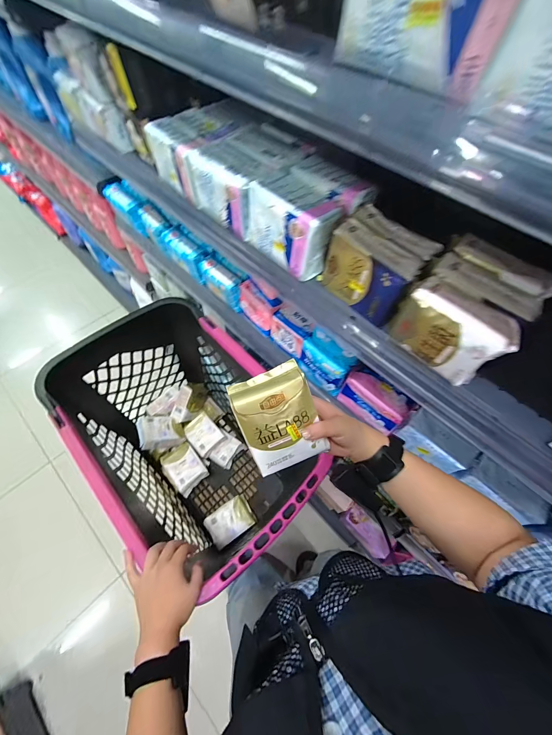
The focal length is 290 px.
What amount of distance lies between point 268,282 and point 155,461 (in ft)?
2.110

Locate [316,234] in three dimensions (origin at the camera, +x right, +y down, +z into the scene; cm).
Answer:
(5.3, -17.5, 38.6)

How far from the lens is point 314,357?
56.5 centimetres

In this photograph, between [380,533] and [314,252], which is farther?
[380,533]

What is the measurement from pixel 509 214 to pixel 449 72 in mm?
106

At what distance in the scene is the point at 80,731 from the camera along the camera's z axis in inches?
37.91

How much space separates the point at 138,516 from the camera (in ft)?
1.748

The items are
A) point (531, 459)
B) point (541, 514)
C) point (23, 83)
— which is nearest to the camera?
point (531, 459)

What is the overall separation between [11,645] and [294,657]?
163.1 centimetres

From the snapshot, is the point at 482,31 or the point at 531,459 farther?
the point at 531,459

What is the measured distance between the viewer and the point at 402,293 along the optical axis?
34.5 centimetres

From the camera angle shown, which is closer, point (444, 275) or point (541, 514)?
point (444, 275)

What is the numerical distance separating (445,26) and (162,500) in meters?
0.858

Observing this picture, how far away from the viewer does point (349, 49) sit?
23.2cm

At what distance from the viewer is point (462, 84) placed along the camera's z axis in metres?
0.204

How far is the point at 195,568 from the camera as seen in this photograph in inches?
17.45

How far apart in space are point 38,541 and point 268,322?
5.226 ft

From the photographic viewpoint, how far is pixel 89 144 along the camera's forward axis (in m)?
0.671

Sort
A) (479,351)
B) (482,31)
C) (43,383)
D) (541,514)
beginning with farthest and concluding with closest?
(43,383) → (541,514) → (479,351) → (482,31)

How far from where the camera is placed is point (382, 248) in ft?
1.189

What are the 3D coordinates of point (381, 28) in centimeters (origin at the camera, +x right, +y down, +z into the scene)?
(7.6, -24.3, 21.1)

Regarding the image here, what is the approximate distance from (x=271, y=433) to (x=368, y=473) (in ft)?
0.494

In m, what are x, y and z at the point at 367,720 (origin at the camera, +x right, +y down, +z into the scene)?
(0.056, 0.215, 0.179)
